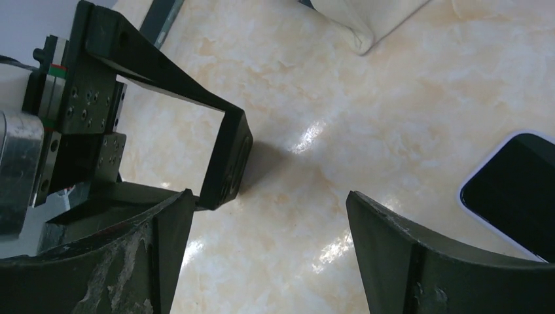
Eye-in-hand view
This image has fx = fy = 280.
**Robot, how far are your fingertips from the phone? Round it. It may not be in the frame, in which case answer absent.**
The phone is 18 cm away.

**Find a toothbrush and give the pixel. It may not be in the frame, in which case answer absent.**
absent

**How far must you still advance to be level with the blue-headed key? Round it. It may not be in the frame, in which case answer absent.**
absent

